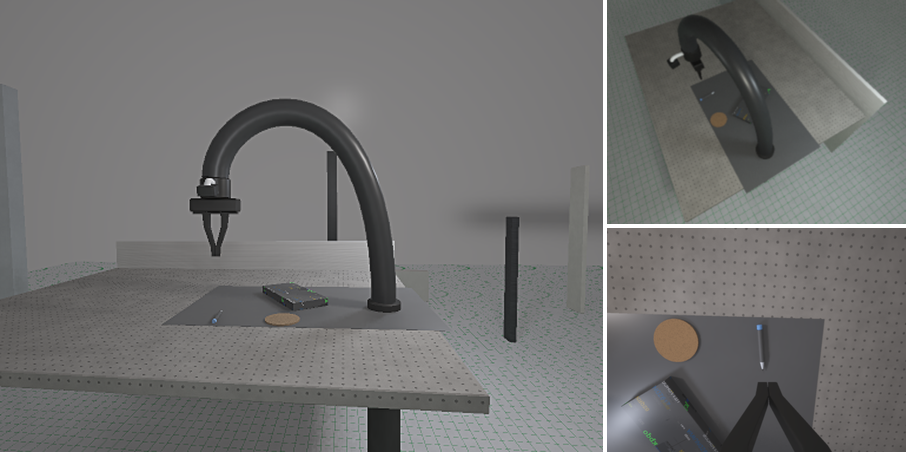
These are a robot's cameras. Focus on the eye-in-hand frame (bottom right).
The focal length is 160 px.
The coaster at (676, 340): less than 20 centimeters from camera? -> No.
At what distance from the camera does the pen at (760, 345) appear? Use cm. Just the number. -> 30.0
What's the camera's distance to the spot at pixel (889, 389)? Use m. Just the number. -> 0.330
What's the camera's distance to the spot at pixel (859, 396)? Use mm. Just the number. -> 333
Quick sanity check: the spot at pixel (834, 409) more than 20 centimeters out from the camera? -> Yes.
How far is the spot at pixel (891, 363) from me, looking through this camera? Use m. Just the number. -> 0.319
